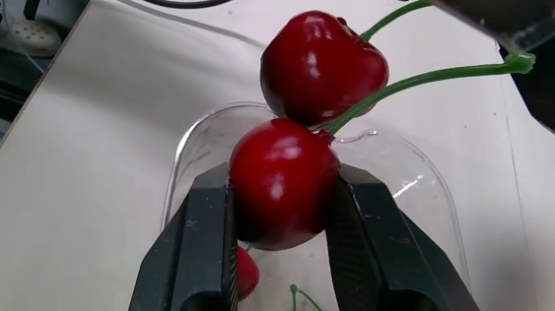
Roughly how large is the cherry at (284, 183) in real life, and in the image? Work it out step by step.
True size ≈ 2.9 cm
Endpoints: (284, 119), (284, 248)
Size in the image = 248 − 119 = 129 px
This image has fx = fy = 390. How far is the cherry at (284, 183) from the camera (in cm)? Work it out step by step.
Distance = focal length × true size ÷ size in the image = 390 × 2.9 ÷ 129 = 8.8 cm
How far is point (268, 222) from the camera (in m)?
0.082
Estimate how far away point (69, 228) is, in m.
0.222
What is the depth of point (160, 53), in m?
0.295
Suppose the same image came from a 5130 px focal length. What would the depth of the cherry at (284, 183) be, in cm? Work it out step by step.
Distance = focal length × true size ÷ size in the image = 5130 × 2.9 ÷ 129 = 115.3 cm
